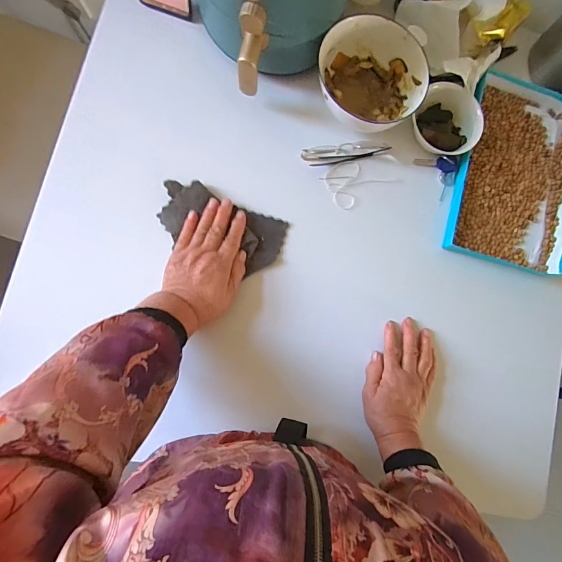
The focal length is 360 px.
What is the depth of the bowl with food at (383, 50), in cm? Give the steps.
Edges: (373, 14), (373, 133)
Real size ≈ 16.6 cm
Size in pixels = 133 - 14 = 119 px
Distance from the camera = focal length * real size / size in pixels = 360 * 16.6 / 119 = 50.2 cm
